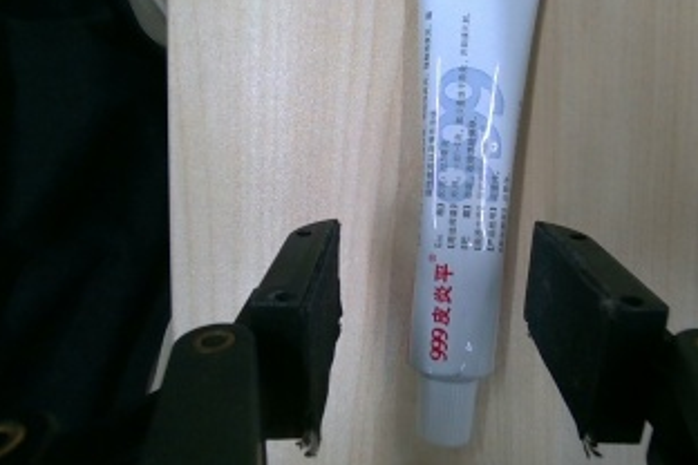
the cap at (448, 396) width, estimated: 12 millimetres
